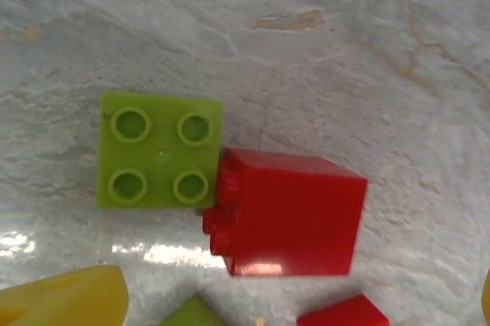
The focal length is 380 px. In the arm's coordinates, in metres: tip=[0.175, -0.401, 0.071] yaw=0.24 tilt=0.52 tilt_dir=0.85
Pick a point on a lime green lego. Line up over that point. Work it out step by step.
Lime green lego: pixel (158, 141)
Spot straight below the gripper: (278, 258)
Gap right in the picture ~ -0.029 m
Gap up in the picture ~ 0.034 m
Picture right, in the arm's axes = (cos(yaw), sin(yaw)) = (cos(0.24), sin(0.24)) = (0.971, 0.238)
Picture up, in the arm's axes = (-sin(yaw), cos(yaw)) = (-0.238, 0.971)
Move = gap right * picture right + gap up * picture up = -0.029 * (0.971, 0.238) + 0.034 * (-0.238, 0.971) = (-0.036, 0.026) m
Goal = tip + move = (0.175, -0.401) + (-0.036, 0.026) = (0.139, -0.375) m
Distance to move = sqrt((-0.036)**2 + 0.026**2) = 0.044 m
Lined up to begin with (within 0.02 m)? 0.044 >= 0.02, so no
